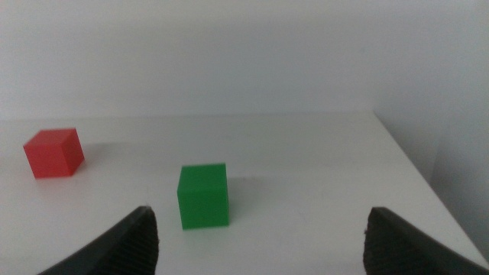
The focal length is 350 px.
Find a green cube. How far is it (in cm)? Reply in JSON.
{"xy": [202, 184], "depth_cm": 36.4}
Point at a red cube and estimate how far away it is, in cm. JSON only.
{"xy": [53, 148], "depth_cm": 46.0}
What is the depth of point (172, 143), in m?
0.538
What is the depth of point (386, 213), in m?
0.109
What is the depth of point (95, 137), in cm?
55.2
